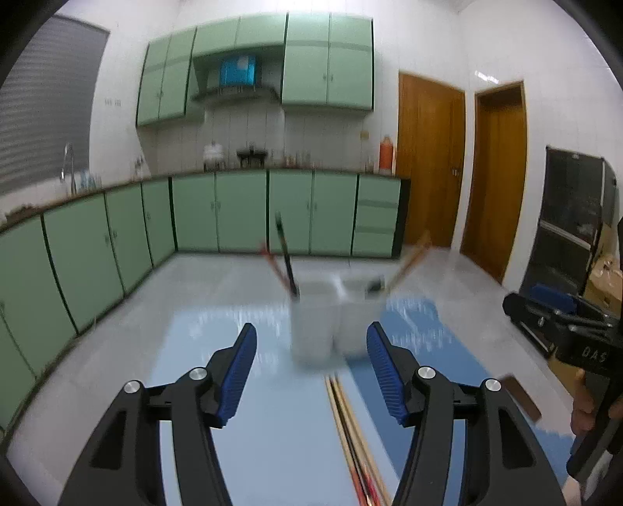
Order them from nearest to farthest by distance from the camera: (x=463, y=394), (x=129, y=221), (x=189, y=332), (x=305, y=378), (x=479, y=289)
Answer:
(x=463, y=394)
(x=305, y=378)
(x=189, y=332)
(x=129, y=221)
(x=479, y=289)

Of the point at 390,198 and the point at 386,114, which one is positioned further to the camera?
the point at 386,114

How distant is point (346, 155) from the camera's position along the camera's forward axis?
2219mm

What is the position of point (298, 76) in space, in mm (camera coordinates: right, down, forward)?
(-106, -1579, 1535)

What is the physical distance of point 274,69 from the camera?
183.4 centimetres

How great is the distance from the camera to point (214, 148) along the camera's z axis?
1.903 metres

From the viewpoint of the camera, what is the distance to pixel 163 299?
4.458 ft

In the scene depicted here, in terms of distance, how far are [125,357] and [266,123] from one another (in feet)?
7.546

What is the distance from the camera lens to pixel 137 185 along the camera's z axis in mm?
1342

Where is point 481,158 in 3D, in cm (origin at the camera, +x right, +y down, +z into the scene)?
(193.2, -121.1, 201.1)

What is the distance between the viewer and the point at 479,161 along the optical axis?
6.650ft

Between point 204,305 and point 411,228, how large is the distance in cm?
225.5

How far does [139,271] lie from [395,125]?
2.706 metres

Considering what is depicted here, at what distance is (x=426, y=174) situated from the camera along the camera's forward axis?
2.286 metres

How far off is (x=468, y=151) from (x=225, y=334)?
2.959m

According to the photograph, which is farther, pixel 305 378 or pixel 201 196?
pixel 201 196

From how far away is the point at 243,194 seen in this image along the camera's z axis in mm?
1875
